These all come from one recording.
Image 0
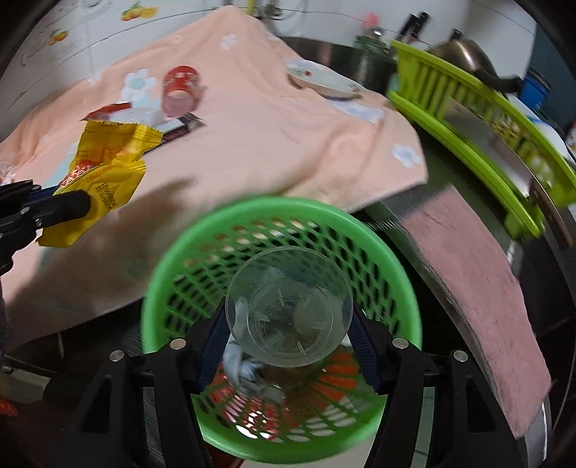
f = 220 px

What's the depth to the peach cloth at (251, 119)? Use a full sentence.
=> The z-distance from the camera to the peach cloth at (251, 119) is 0.289 m.
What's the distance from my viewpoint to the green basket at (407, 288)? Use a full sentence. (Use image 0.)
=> The range from the camera to the green basket at (407, 288) is 0.203 m.
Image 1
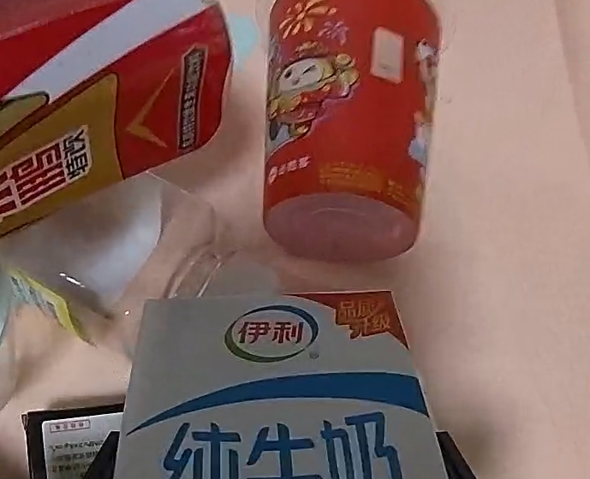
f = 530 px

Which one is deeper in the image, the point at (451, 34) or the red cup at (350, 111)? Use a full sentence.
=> Comparing the red cup at (350, 111) with the point at (451, 34), the object at greater depth is the point at (451, 34).
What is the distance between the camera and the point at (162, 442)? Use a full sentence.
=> From where the picture was taken, the point at (162, 442) is about 0.094 m away.
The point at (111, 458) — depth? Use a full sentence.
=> Measured from the camera, the point at (111, 458) is 0.093 m away.
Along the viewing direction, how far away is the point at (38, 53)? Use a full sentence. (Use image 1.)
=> The point at (38, 53) appears at a camera distance of 0.104 m.
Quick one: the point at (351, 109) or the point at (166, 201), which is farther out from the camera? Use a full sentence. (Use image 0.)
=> Looking at the point at (166, 201) and the point at (351, 109), the one further back is the point at (351, 109).
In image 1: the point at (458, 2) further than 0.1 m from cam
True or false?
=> True
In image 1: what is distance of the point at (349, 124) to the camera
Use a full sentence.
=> The distance from the camera to the point at (349, 124) comes out to 0.171 m.
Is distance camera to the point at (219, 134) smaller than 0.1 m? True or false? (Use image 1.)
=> False
